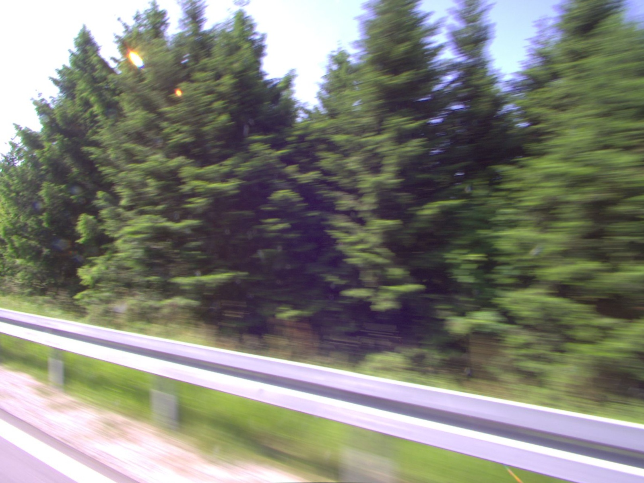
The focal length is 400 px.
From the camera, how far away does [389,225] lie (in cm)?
931

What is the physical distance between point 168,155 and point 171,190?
7.28 ft

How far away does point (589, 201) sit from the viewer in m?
7.29

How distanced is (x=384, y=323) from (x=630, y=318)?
5065mm

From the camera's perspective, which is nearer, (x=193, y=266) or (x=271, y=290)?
(x=193, y=266)

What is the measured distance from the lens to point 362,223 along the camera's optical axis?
11632 mm

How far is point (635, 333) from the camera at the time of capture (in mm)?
6046

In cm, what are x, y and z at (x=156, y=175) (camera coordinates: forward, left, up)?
(1062, 443, 171)

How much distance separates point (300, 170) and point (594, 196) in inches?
291

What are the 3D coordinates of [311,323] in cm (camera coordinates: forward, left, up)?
(1072, 29, -214)

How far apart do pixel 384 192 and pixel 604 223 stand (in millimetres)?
4360

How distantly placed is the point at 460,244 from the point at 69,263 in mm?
17107

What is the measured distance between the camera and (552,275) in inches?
287

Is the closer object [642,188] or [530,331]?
[642,188]

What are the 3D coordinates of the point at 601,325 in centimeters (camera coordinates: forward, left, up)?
(666, -470, -135)

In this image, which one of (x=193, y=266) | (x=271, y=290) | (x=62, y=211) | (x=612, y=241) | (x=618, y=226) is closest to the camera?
(x=612, y=241)

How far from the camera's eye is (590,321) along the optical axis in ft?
22.6

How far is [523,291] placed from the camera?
832cm

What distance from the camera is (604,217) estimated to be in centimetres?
713

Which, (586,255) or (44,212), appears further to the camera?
(44,212)

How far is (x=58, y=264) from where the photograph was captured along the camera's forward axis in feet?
57.3

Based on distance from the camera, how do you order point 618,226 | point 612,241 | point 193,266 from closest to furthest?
point 612,241, point 618,226, point 193,266

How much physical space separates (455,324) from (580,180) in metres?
3.77
